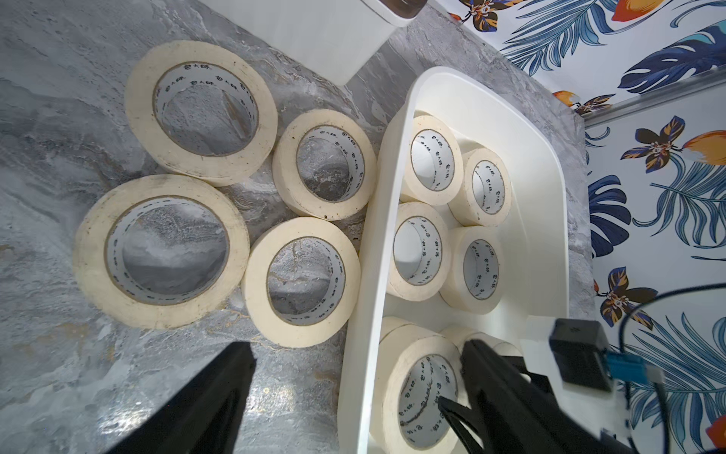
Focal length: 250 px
Q1. Want the tape roll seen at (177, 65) farther from the image centre? Push it from which side, left or right?
a: right b: left
A1. a

Q2. If you had to nudge the tape roll into the gripper's reach, which direction, left or right, in the camera frame would you nudge it?
a: left b: right
A2. b

